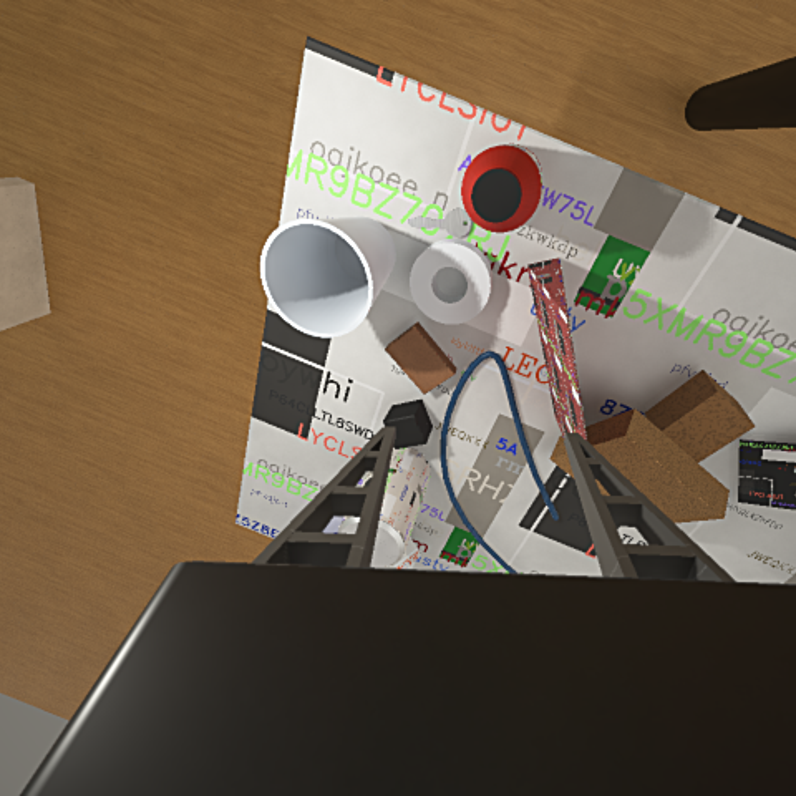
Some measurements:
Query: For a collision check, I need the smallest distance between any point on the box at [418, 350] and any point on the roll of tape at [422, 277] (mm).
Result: 18
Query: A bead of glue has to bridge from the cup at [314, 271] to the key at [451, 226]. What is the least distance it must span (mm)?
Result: 20
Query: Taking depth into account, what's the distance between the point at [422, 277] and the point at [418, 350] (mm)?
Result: 72
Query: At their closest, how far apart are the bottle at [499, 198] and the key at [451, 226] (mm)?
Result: 14
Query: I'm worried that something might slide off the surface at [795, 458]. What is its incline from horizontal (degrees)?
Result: 20
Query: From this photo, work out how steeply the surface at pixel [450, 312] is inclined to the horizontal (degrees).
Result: 1
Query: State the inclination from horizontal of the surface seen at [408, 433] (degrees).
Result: 1
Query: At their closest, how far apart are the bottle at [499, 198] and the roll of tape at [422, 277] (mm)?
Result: 30
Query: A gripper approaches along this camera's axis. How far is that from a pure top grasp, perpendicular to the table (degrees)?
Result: 34
